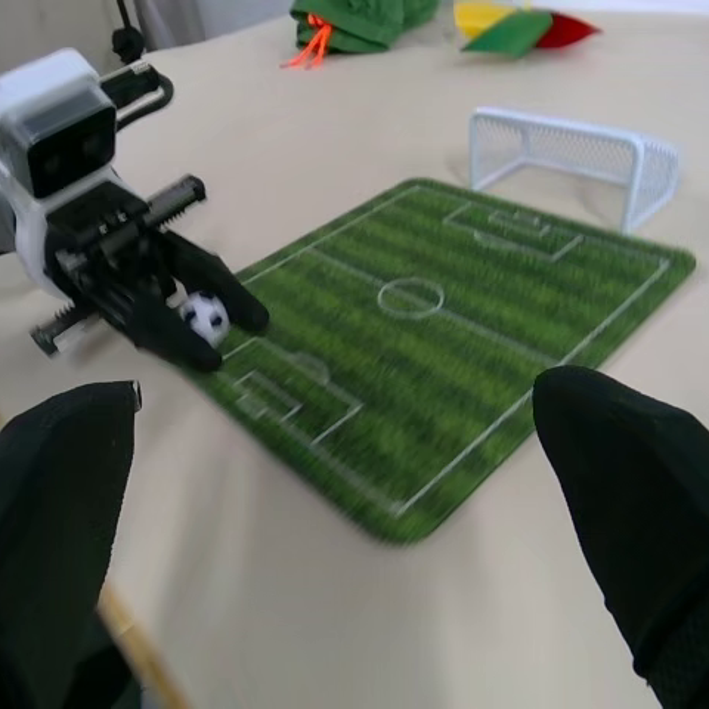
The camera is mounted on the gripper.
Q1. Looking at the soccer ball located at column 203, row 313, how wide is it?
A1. About 2.4 cm across.

